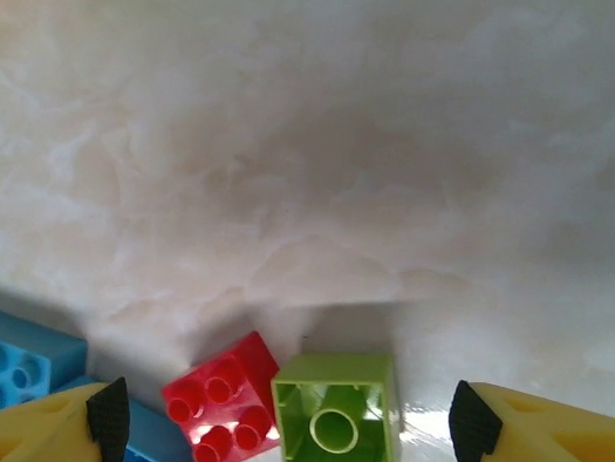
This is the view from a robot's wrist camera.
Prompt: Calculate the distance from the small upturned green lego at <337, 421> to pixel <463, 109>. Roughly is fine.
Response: 0.10 metres

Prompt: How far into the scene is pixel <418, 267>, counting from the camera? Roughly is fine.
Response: 0.14 metres

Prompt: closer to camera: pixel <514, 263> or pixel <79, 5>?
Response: pixel <514, 263>

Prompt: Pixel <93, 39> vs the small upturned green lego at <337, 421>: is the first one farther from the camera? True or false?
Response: true

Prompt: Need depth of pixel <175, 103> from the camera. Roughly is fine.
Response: 0.15 metres

